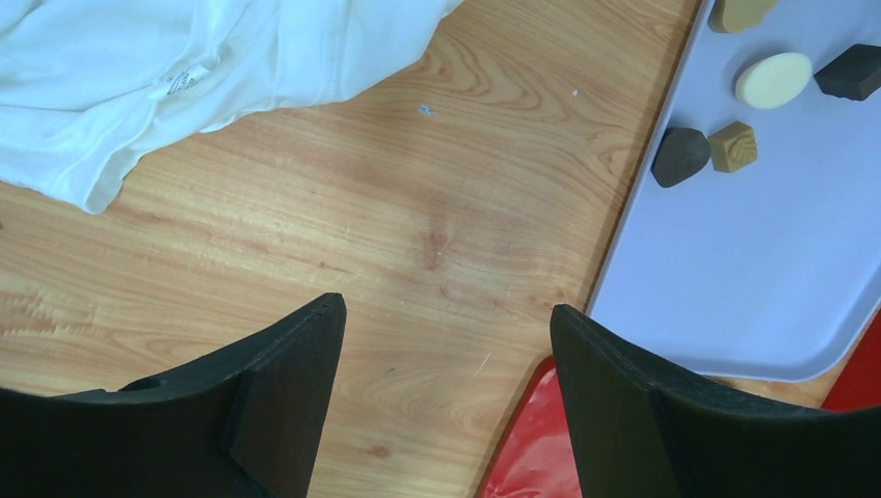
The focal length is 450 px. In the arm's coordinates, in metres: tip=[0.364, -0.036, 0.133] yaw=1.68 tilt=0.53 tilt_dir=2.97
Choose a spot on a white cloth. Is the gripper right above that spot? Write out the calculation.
White cloth: at (133, 73)
Where the gripper would land: (417, 211)
Gap right in the picture ≈ -0.128 m
Gap up in the picture ≈ 0.073 m
Picture right, in the arm's axes = (cos(yaw), sin(yaw)) = (cos(1.68), sin(1.68)) = (-0.109, 0.994)
Picture up, in the arm's axes = (-sin(yaw), cos(yaw)) = (-0.994, -0.109)
Move = gap right * picture right + gap up * picture up = -0.128 * (-0.109, 0.994) + 0.073 * (-0.994, -0.109) = (-0.059, -0.135) m
New position = tip + move = (0.364, -0.036) + (-0.059, -0.135) = (0.305, -0.171) m
Length of the move = sqrt((-0.059)^2 + (-0.135)^2) = 0.147 m
Lined up (within 0.02 m)? 0.147 >= 0.02, so no
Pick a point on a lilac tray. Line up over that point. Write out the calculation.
Lilac tray: at (739, 289)
Where the gripper would land: (417, 211)
Gap right in the picture ≈ 0.227 m
Gap up in the picture ≈ -0.063 m
Picture right, in the arm's axes = (cos(yaw), sin(yaw)) = (cos(1.68), sin(1.68)) = (-0.109, 0.994)
Picture up, in the arm's axes = (-sin(yaw), cos(yaw)) = (-0.994, -0.109)
Move = gap right * picture right + gap up * picture up = 0.227 * (-0.109, 0.994) + (-0.063) * (-0.994, -0.109) = (0.038, 0.233) m
New position = tip + move = (0.364, -0.036) + (0.038, 0.233) = (0.402, 0.197) m
Length of the move = sqrt(0.038^2 + 0.233^2) = 0.236 m
Lined up before the move (within 0.02 m)? 0.236 >= 0.02, so no
